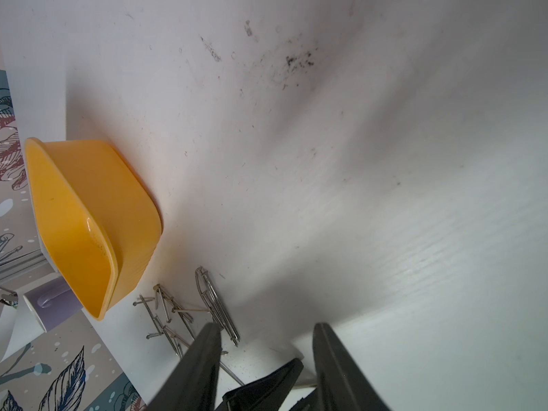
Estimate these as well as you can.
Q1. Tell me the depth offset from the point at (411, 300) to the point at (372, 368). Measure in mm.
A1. From the viewpoint, the point at (372, 368) is farther than the point at (411, 300) by approximately 35 mm.

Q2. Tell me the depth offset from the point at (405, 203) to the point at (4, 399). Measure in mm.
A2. From the viewpoint, the point at (4, 399) is farther than the point at (405, 203) by approximately 441 mm.

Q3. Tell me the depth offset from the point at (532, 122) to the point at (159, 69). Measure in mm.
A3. From the viewpoint, the point at (159, 69) is farther than the point at (532, 122) by approximately 91 mm.

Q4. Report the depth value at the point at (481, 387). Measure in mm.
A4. The point at (481, 387) has a depth from the camera of 145 mm.

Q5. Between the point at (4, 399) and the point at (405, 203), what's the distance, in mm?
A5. The direct distance between the point at (4, 399) and the point at (405, 203) works out to 999 mm.

